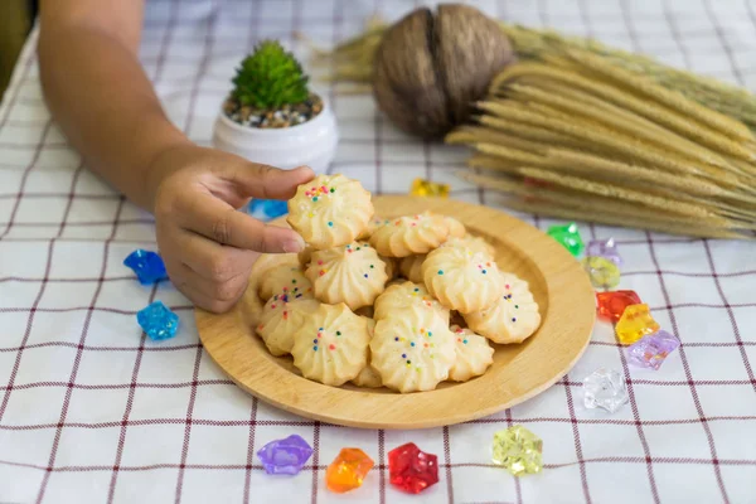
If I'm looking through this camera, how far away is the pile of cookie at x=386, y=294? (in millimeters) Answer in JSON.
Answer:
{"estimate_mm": 678}
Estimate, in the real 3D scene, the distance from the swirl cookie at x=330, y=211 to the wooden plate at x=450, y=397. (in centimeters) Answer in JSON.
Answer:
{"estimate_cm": 11.4}
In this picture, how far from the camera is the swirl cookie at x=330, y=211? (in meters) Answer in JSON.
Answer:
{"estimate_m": 0.671}
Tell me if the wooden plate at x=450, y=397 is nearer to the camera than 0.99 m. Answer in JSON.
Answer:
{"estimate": true}
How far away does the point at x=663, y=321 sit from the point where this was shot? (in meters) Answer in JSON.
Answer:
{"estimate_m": 0.714}
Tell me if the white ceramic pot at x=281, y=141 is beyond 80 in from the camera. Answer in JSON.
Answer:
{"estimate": false}
